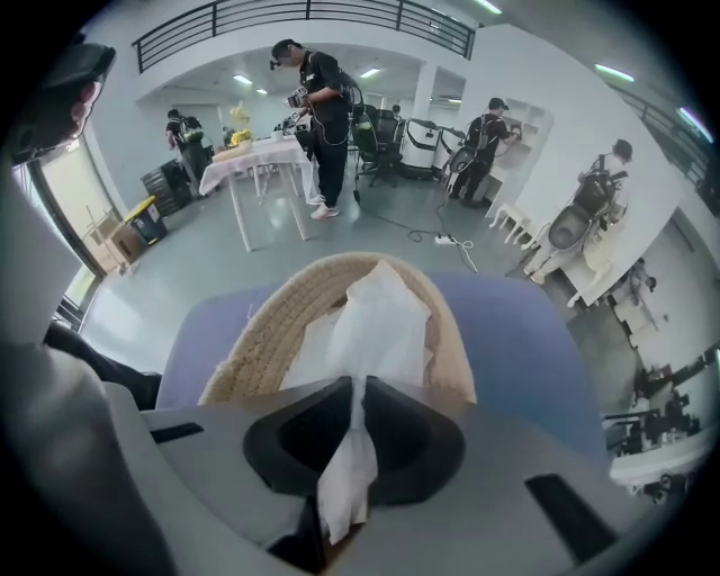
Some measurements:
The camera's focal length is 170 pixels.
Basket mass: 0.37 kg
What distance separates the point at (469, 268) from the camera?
4.5 ft
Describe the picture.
A gripper holds a white tissue-like sheet over a container, while several people wearing backpack gear work around a large room with a balcony.
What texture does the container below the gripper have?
It has a coiled, ridged texture.
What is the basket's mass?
0.37 kg
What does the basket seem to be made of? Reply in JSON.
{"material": "woven rope or fiber"}
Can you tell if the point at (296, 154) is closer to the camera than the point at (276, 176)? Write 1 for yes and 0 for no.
1
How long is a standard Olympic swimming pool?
50 metres
